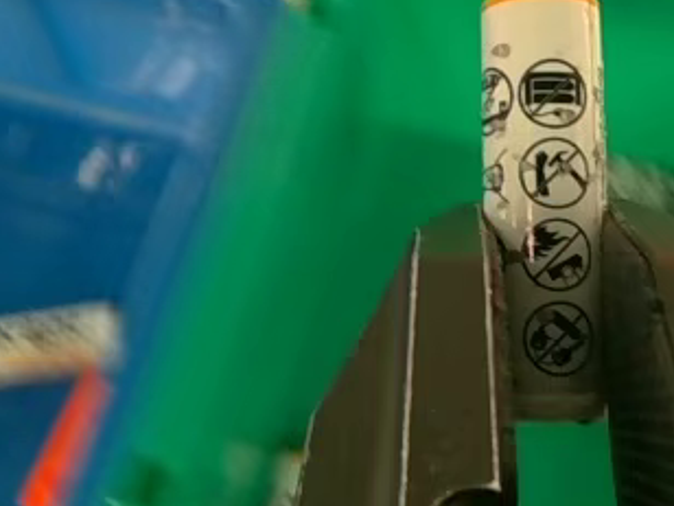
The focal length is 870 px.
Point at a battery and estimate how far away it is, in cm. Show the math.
Position in the image: (541, 128)
Endpoints: (482, 202), (607, 202)
Size in pixels = 607 − 482 = 125 px
Real size ≈ 1.3 cm
Depth = focal length × real size ÷ size in pixels = 870 × 1.3 ÷ 125 = 9.0 cm
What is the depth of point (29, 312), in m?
0.202
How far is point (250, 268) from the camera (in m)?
0.150
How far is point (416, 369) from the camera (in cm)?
6.4
